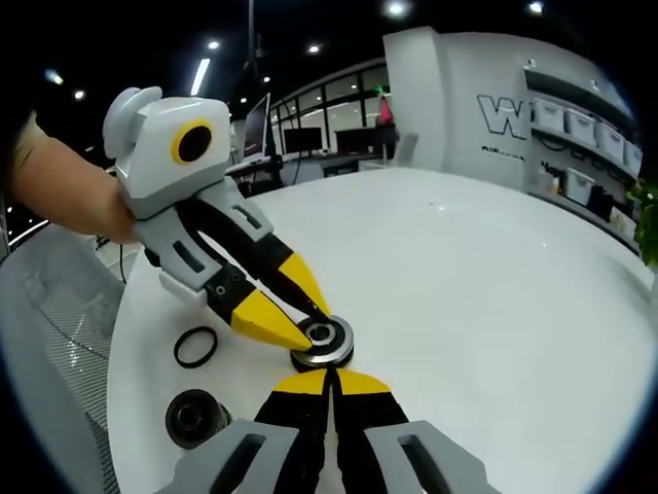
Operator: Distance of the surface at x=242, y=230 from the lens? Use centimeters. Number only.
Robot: 13
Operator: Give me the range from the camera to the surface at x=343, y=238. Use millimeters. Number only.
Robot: 301
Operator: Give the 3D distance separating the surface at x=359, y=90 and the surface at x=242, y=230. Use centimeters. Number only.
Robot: 364
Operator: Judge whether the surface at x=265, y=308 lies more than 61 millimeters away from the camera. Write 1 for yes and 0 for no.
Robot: 1
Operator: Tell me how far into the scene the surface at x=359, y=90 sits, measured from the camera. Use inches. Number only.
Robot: 102
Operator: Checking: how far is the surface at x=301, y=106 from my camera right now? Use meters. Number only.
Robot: 3.43
